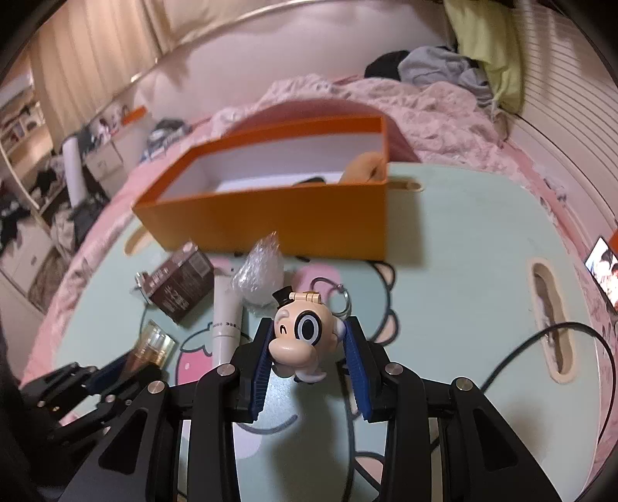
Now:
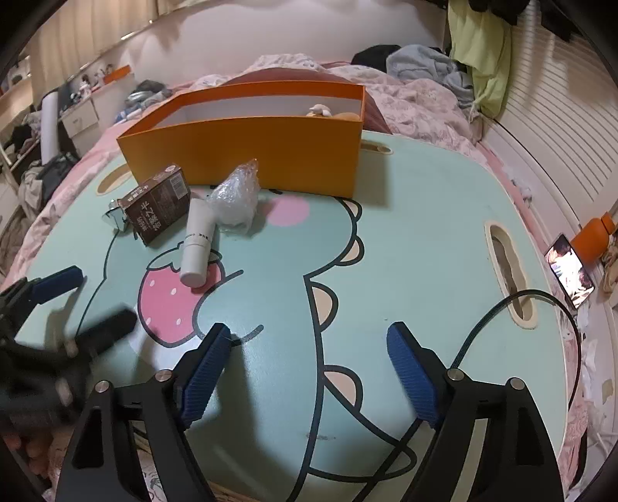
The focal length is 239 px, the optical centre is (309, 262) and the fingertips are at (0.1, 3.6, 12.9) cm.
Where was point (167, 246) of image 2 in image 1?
[197, 326]
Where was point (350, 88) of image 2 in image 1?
[368, 121]
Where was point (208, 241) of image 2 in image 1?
[236, 328]
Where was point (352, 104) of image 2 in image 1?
[372, 141]
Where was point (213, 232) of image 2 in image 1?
[241, 316]
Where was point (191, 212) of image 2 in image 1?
[216, 295]
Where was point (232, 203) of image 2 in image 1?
[256, 290]
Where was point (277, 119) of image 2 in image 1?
[296, 190]
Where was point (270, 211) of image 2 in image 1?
[299, 283]
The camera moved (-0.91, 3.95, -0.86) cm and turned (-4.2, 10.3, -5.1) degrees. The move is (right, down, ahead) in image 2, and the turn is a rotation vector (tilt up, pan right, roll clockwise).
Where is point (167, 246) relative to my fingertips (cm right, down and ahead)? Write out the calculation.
Same point in image 1: (197, 326)
Lens distortion: too large to triangulate
Depth ≈ 15.3 cm
Right of the camera ≈ -10.4 cm
Down from the camera ≈ -1.2 cm
Offset = (right, down, depth) - fingertips = (-10.4, -1.2, 15.3) - (0.1, 3.6, 12.9) = (-10.5, -4.8, 2.4) cm
Would closing now pinch that exact spot? no
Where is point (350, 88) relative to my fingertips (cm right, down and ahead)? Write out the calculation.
Same point in image 1: (368, 121)
Lens distortion: too large to triangulate
Depth ≈ 20.0 cm
Right of the camera ≈ 4.4 cm
Down from the camera ≈ -18.4 cm
Offset = (right, down, depth) - fingertips = (4.4, -18.4, 20.0) - (0.1, 3.6, 12.9) = (4.3, -22.0, 7.1) cm
Would closing now pinch that exact spot? no
